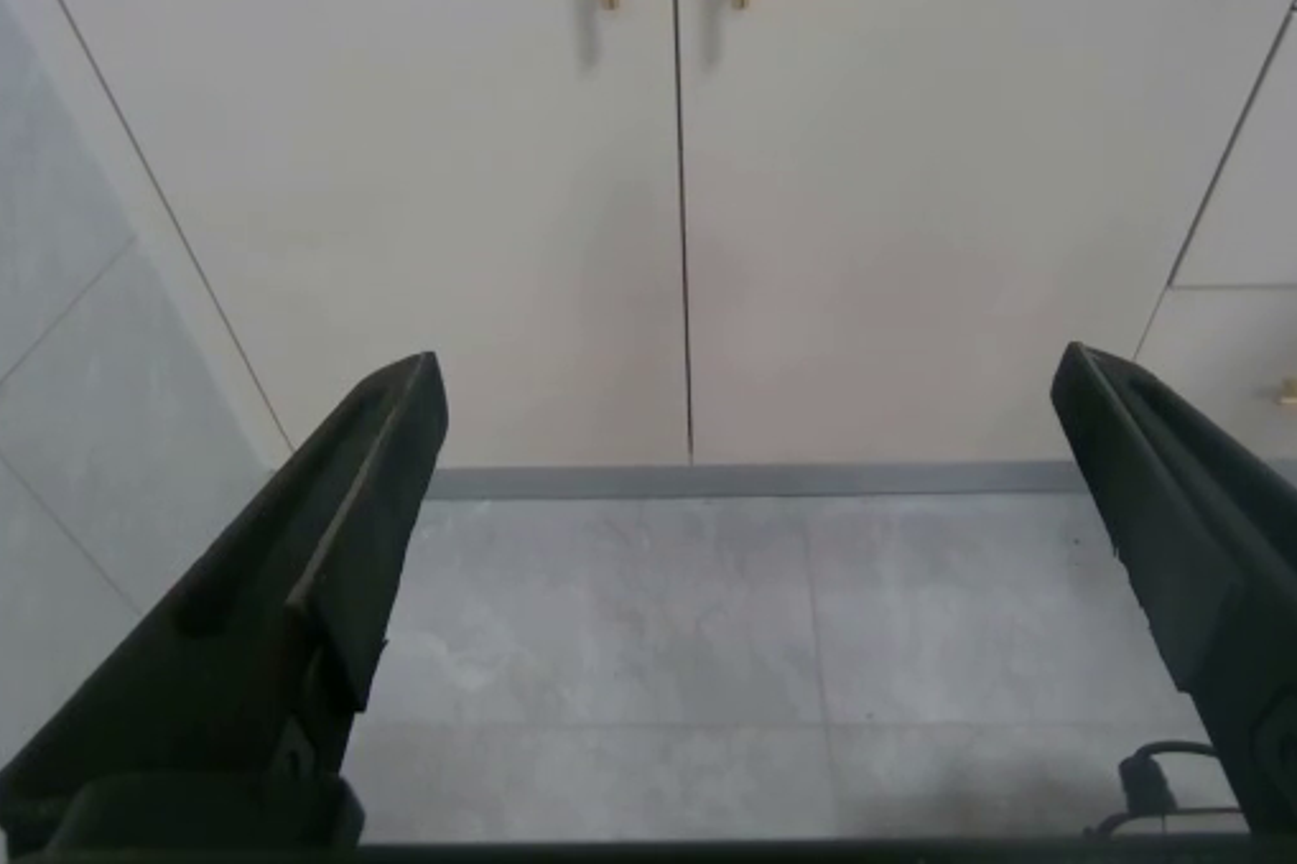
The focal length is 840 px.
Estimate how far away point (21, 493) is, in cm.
53.7
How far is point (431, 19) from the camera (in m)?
0.554
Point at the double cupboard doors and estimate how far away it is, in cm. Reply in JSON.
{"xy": [903, 177], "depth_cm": 64.3}
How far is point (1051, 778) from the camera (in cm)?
76.9
